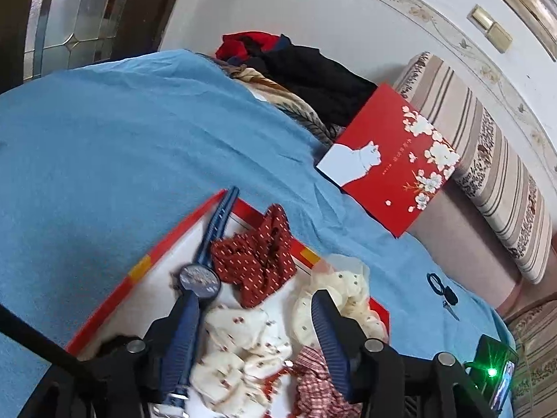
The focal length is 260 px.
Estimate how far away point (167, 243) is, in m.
0.22
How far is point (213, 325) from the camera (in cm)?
18.9
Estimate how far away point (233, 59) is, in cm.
61.6
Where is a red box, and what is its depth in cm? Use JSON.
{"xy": [391, 159], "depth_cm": 44.3}
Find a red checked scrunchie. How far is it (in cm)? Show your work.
Location: (254, 259)
Endpoints: (244, 232), (279, 287)
Size in pixels = √((279 - 244)² + (287 - 232)²) = 65 px
True size ≈ 6.2 cm
Depth = focal length × true size / size in pixels = 260 × 6.2 / 65 = 24.8 cm
